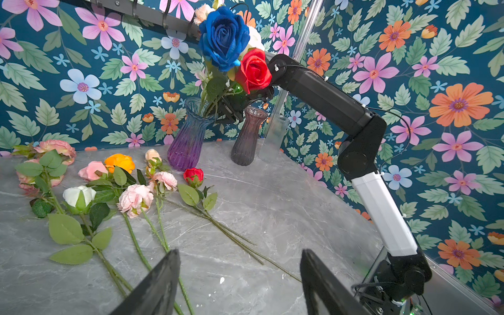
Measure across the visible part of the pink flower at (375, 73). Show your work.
Real size ≈ 14.2 cm
Endpoints: (368, 56), (383, 91)
Apparent size = √((383 − 368)² + (91 − 56)²) = 38 px
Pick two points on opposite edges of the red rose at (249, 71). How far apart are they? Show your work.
Real size ≈ 7.3 cm
Endpoints: (235, 77), (267, 65)
Apparent size = √((267 − 235)² + (77 − 65)²) = 34 px
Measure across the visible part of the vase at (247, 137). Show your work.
Real size ≈ 22.7 cm
Endpoints: (239, 164), (257, 108)
Apparent size = √((257 − 239)² + (164 − 108)²) = 59 px
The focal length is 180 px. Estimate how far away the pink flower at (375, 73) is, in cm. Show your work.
Depth = focal length × real size ÷ apparent size = 180 × 14.2 ÷ 38 = 67.3 cm
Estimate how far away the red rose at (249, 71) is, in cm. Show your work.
Depth = focal length × real size ÷ apparent size = 180 × 7.3 ÷ 34 = 38.6 cm
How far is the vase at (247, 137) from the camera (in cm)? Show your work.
Depth = focal length × real size ÷ apparent size = 180 × 22.7 ÷ 59 = 69.3 cm
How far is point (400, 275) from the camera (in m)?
0.377
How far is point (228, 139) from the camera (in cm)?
94.9
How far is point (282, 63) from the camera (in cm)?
37.4
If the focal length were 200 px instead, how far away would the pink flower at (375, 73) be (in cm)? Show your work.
Depth = focal length × real size ÷ apparent size = 200 × 14.2 ÷ 38 = 74.7 cm
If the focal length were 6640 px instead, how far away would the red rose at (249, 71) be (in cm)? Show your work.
Depth = focal length × real size ÷ apparent size = 6640 × 7.3 ÷ 34 = 1425.6 cm
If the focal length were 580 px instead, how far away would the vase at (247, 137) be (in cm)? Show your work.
Depth = focal length × real size ÷ apparent size = 580 × 22.7 ÷ 59 = 223.2 cm
